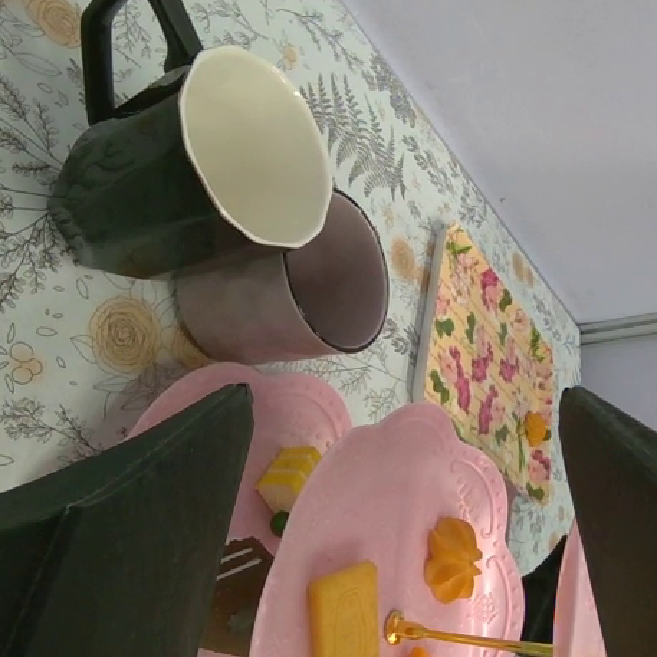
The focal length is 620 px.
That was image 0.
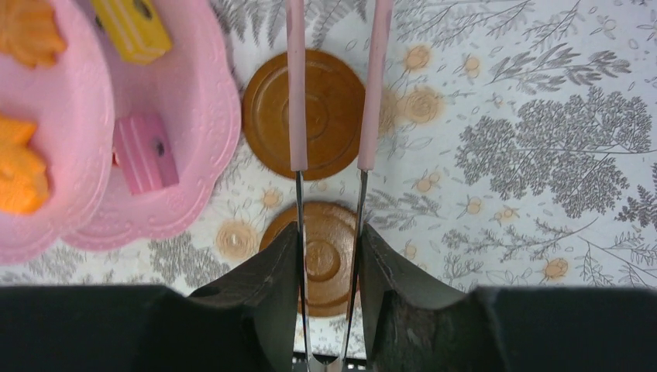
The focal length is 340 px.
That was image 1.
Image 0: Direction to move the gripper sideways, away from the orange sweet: left.
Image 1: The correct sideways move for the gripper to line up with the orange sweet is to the left.
